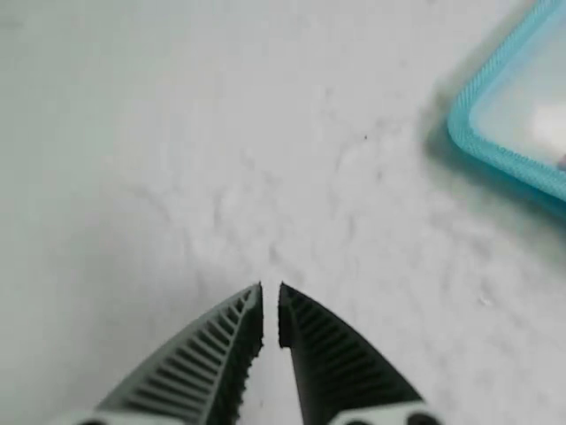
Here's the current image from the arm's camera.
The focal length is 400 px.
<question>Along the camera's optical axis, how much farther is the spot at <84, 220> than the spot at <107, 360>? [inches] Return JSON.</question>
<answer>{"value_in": 1.2}</answer>
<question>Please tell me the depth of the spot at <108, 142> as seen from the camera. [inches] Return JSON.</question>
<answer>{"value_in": 8.6}</answer>
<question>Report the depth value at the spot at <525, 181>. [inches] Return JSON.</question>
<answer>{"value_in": 6.4}</answer>
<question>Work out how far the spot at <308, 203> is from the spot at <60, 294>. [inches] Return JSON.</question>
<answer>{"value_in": 4.8}</answer>
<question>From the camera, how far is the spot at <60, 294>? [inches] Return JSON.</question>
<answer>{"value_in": 7.3}</answer>
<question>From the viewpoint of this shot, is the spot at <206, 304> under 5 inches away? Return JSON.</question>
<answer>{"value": false}</answer>
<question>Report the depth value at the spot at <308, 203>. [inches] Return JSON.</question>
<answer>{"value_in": 7.1}</answer>
